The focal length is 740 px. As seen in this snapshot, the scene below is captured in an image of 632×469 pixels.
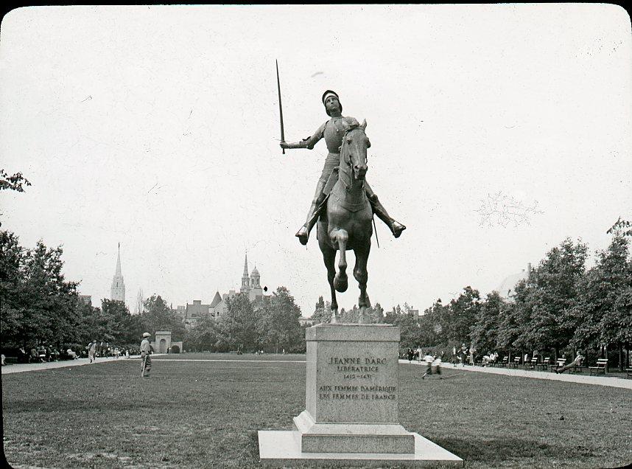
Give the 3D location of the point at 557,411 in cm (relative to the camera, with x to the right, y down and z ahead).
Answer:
(598, 438, 1844)

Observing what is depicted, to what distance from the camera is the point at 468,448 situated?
1174cm

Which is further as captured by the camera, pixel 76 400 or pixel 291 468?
pixel 76 400

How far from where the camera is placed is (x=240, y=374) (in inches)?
1400

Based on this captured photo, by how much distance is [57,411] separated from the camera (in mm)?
16125

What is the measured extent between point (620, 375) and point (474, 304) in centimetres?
3242

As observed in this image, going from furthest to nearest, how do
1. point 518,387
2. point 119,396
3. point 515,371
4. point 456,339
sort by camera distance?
point 456,339 > point 515,371 > point 518,387 > point 119,396

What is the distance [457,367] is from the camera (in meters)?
52.6

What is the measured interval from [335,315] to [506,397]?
1326 cm

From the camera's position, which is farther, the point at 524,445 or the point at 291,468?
the point at 524,445

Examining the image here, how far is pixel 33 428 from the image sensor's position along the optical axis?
13.3 meters

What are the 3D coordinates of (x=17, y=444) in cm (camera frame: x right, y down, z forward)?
(-457, 320, 1136)

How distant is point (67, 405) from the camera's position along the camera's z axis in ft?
57.6

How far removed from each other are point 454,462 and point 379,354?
5.91ft

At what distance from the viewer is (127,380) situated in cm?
2902

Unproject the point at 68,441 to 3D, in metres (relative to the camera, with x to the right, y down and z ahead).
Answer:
(-3.92, 3.28, 11.80)

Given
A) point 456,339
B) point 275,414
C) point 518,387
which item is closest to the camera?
point 275,414

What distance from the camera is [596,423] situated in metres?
15.5

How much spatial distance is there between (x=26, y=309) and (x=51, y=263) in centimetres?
870

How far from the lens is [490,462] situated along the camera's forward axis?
10438 mm

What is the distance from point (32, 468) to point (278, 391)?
15047 mm

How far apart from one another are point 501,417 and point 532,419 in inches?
27.6

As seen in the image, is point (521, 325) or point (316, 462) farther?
point (521, 325)
